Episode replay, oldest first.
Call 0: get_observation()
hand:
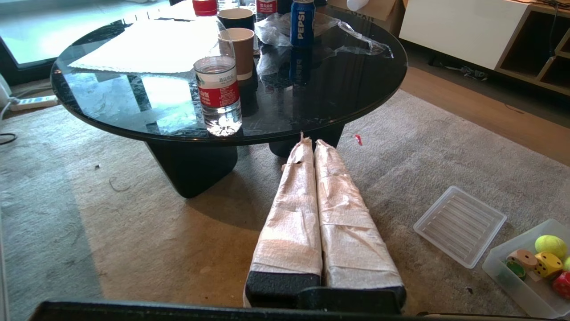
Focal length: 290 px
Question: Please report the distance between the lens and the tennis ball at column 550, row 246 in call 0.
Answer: 31.0 inches

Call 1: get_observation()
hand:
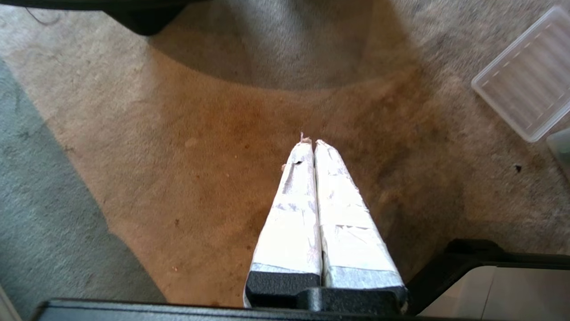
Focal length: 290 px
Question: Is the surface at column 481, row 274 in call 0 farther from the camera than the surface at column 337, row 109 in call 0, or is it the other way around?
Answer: the surface at column 481, row 274 in call 0

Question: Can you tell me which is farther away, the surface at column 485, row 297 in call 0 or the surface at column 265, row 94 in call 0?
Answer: the surface at column 485, row 297 in call 0

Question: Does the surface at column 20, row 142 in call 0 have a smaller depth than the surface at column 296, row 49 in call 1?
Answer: no

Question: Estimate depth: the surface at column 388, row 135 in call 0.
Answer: 48.6 inches

